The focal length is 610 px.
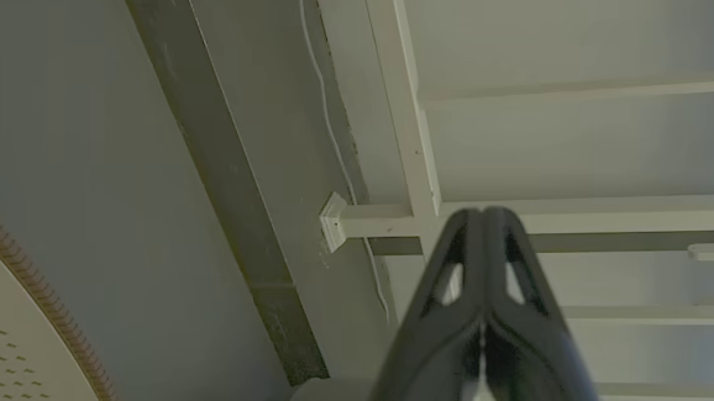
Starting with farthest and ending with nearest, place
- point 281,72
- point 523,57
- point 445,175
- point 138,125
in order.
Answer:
point 445,175 → point 523,57 → point 281,72 → point 138,125

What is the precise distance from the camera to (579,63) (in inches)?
38.53

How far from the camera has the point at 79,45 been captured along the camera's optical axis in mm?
642

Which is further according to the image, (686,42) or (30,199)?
(686,42)

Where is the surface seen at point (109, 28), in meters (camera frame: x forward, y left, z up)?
(0.678, 0.257, 0.182)

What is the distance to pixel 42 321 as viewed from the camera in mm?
435

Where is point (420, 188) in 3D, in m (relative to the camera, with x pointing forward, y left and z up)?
(0.898, -0.096, 0.019)

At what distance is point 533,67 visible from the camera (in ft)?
3.31

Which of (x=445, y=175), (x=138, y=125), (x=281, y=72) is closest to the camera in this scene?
(x=138, y=125)

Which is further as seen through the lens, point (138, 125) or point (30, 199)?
point (138, 125)

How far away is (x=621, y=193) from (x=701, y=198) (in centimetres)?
29.4

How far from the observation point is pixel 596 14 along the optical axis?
3.033 feet

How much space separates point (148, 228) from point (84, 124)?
13.9 centimetres

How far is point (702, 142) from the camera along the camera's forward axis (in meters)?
0.99

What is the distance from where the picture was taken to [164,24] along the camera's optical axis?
704 millimetres

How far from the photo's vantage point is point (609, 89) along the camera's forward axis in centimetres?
73.1

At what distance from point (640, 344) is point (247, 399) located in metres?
0.79

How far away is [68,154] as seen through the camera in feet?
2.06

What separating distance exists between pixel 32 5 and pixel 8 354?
0.32 meters

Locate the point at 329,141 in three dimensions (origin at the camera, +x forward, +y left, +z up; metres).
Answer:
(1.018, 0.043, 0.100)

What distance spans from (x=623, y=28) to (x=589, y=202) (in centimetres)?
30.6

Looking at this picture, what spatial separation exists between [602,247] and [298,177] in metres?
0.58

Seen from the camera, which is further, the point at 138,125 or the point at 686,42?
the point at 686,42
